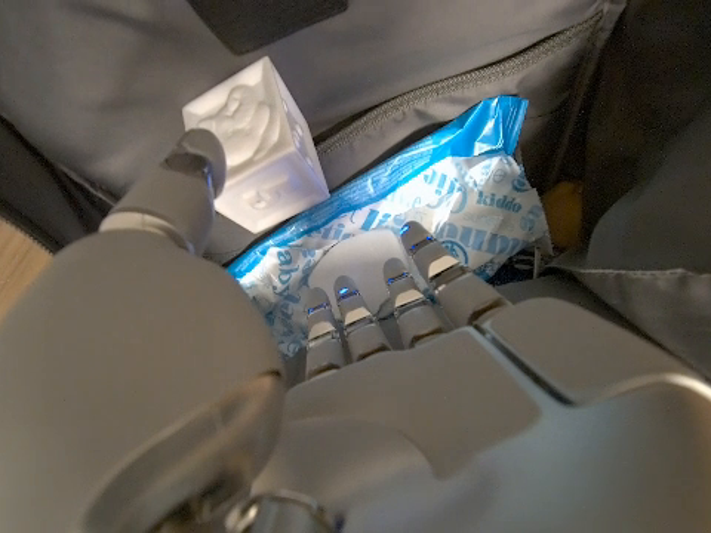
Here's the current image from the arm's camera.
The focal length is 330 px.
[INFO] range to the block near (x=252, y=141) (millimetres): 148
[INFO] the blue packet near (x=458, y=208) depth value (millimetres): 235
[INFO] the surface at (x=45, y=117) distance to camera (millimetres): 143
